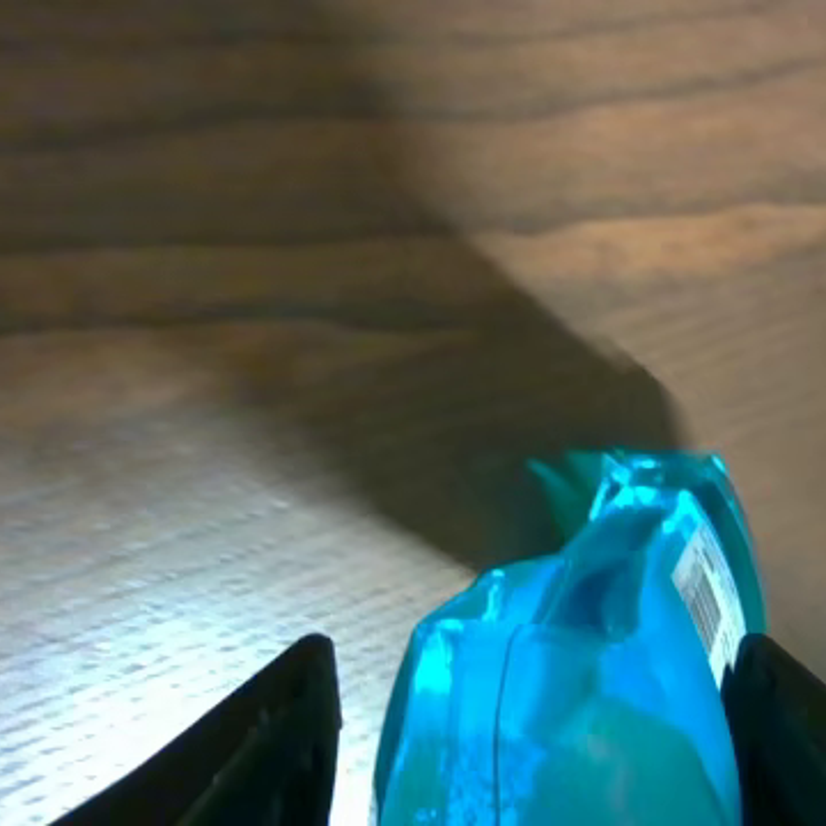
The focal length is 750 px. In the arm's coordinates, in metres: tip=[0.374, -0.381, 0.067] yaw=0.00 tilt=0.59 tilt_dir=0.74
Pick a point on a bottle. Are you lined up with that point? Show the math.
Bottle: pixel (572, 668)
Spot straight below the gripper: (512, 677)
Offset right in the picture ≈ -0.001 m
Offset up in the picture ≈ 0.008 m
Picture right, in the arm's axes = (cos(yaw), sin(yaw)) = (cos(0.00), sin(0.00)) = (1.000, 0.000)
Picture up, in the arm's axes = (-sin(yaw), cos(yaw)) = (0.000, 1.000)
Move = offset right × picture right + offset up × picture up = -0.001 × (1.000, 0.000) + 0.008 × (0.000, 1.000) = (-0.001, 0.008) m
Goal = tip + move = (0.374, -0.381) + (-0.001, 0.008) = (0.373, -0.373) m
Distance to move = √((-0.001)² + 0.008²) = 0.008 m
Lined up (within 0.02 m)? 0.008 < 0.02, so yes
